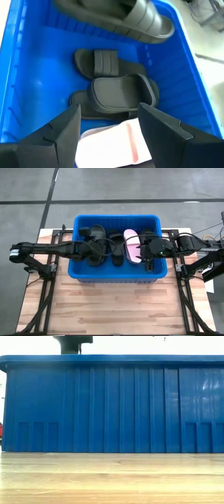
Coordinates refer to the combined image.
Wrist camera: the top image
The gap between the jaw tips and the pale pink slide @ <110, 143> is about 26.9 cm.
